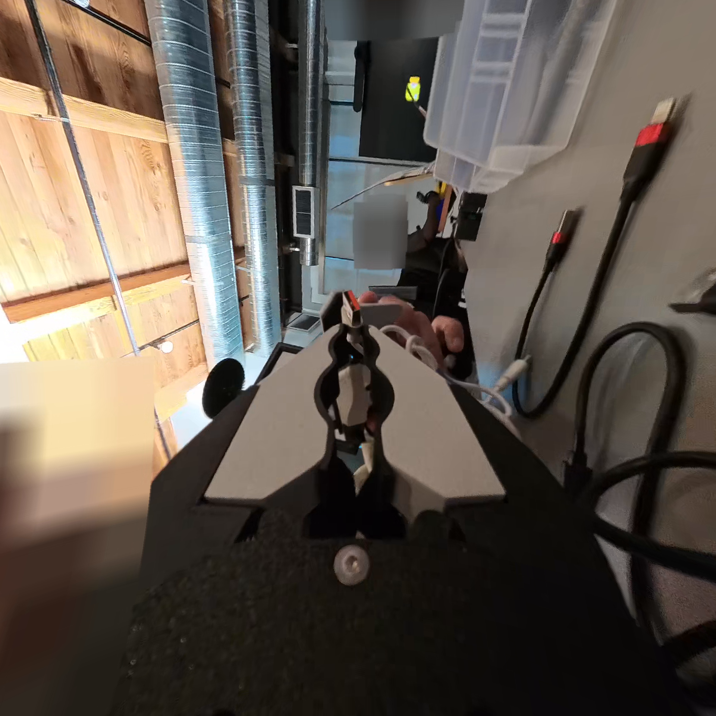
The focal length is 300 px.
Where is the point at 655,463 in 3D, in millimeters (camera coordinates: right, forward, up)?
(76, 77, -27)

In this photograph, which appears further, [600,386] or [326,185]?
[326,185]

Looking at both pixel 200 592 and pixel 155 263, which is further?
pixel 155 263

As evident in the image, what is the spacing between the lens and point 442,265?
5.133ft

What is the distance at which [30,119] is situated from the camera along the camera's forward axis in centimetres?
196.4

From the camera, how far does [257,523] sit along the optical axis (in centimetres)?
6.1

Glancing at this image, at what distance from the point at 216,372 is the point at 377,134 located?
316.8 cm

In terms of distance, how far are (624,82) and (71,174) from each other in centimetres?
331.1

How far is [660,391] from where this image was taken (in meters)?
0.092

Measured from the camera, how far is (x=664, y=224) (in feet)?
0.346

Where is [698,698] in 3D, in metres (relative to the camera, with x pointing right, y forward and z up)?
(0.072, 0.064, -0.072)

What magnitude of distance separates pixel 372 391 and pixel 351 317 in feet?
0.130

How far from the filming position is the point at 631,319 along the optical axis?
112 millimetres

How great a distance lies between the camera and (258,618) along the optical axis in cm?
4.4

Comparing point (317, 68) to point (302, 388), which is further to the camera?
point (317, 68)

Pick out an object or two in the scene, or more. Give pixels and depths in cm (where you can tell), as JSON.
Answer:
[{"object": "clear box", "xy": [503, 77]}, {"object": "white plug", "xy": [348, 306], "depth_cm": 13.5}]

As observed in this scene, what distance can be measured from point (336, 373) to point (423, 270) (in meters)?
2.655

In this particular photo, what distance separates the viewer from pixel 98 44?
7.205 feet
